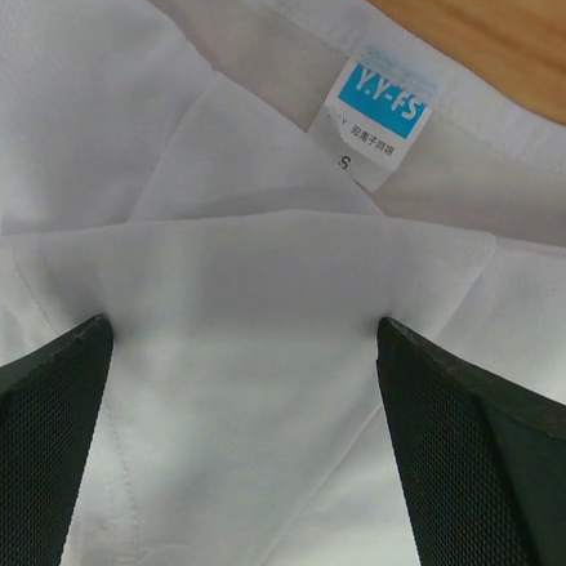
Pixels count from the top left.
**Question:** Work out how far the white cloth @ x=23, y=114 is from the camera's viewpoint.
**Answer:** In camera coordinates, the white cloth @ x=23, y=114 has a depth of 0.119 metres.

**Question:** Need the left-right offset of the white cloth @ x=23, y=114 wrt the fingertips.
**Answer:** Compared with the fingertips, the white cloth @ x=23, y=114 sits off to the side by 0.052 metres to the left.

